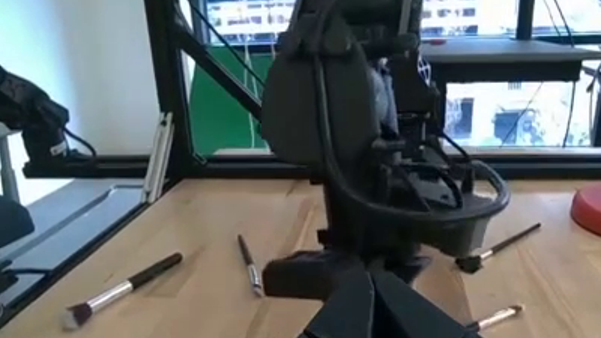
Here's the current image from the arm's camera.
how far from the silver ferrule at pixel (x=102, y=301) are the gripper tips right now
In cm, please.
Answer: 39.8
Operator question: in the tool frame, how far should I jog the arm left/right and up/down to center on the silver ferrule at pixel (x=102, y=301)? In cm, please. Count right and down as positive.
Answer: -21.7, 17.8
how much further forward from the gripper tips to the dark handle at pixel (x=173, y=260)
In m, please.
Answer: 0.360
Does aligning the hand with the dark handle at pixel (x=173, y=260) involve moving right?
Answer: No.
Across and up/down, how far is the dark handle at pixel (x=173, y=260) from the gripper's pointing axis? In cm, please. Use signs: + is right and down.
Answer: -17.6, 17.7
